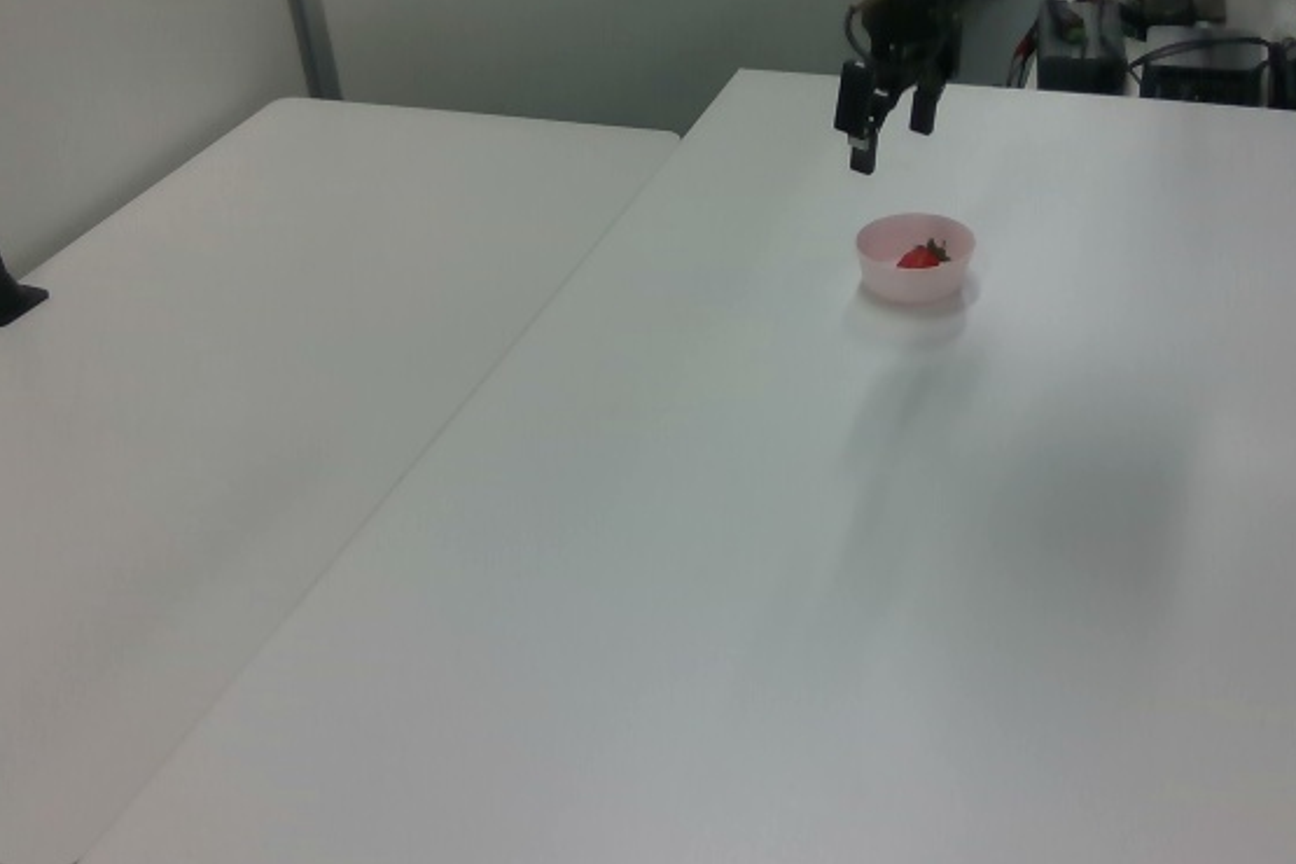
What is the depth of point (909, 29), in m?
1.145
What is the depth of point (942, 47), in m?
1.239
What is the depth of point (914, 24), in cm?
114.2
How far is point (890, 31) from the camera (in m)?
1.151
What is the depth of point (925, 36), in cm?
115.0
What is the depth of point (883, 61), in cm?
116.6
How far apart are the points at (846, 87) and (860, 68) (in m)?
0.021
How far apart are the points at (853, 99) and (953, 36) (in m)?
0.131
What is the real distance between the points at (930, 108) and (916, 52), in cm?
8.0
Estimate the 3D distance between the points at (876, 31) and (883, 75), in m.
0.036
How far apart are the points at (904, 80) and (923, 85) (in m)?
0.079
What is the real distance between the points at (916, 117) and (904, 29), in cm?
14.1
